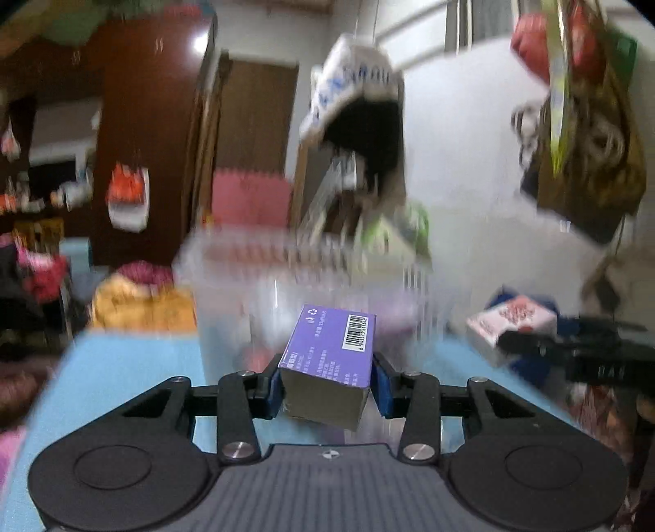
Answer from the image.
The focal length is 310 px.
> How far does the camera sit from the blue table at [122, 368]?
26.3cm
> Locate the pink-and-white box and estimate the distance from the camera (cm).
[511, 319], 21.8cm
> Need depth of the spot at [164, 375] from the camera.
27.4cm
